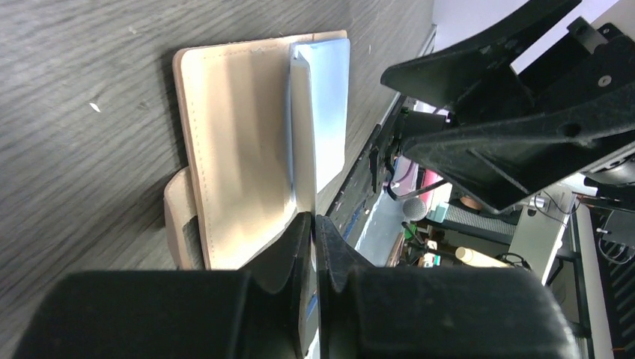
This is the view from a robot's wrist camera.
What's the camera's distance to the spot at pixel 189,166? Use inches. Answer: 4.8 inches.
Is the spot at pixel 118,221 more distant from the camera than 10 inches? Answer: No.
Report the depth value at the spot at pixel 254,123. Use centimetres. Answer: 14.5 centimetres.
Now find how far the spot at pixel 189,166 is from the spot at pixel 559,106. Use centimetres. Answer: 20.7 centimetres.
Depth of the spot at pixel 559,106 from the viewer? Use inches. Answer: 7.4 inches.
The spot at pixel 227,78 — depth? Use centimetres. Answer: 12.5 centimetres.
